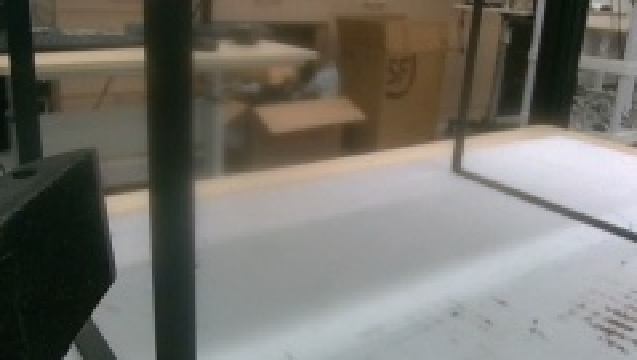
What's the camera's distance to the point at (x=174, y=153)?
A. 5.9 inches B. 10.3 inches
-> A
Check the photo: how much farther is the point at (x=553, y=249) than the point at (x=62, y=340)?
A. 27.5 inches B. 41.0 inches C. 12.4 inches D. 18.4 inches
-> C
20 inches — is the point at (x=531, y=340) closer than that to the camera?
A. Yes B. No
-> A
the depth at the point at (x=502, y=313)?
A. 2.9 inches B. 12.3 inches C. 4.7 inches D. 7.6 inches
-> B
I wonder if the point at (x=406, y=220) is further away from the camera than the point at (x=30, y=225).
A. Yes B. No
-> A
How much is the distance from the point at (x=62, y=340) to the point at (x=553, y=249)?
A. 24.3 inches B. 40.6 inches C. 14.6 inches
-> C
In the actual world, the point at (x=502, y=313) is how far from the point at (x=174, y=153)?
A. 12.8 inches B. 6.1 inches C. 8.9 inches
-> C
